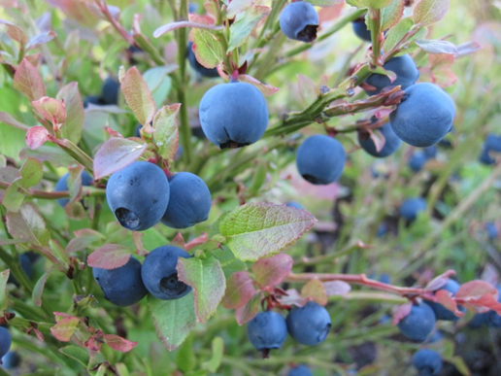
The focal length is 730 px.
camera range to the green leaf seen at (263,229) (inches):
3.9
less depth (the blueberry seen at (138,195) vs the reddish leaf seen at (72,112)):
blueberry
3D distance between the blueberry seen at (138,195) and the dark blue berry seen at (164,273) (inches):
0.6
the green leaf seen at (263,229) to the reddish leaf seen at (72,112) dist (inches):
1.5
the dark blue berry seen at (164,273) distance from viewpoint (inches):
4.0
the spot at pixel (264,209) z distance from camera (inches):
3.9
